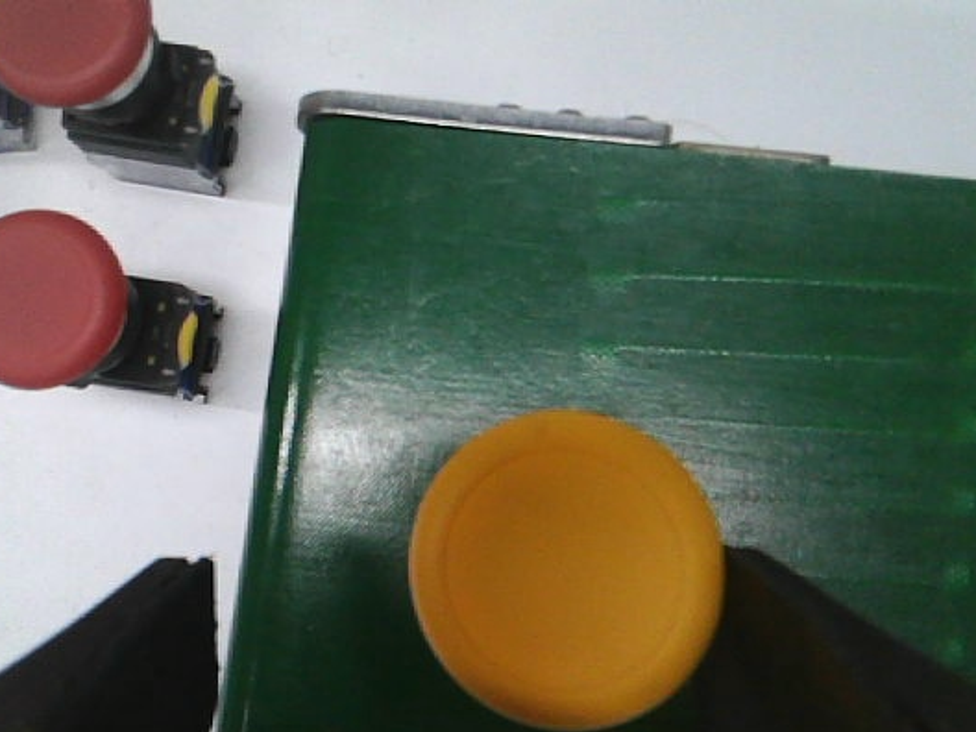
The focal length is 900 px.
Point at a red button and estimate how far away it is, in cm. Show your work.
Pixel: (36, 296)
Endpoints: (36, 211), (36, 387)
Apparent span = 387 − 211 = 176 px
True span ≈ 3.7 cm
Depth = focal length × true span ÷ apparent span = 900 × 3.7 ÷ 176 = 18.9 cm
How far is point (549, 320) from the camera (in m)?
0.187
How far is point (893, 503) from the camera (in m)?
0.179
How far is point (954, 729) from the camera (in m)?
0.074
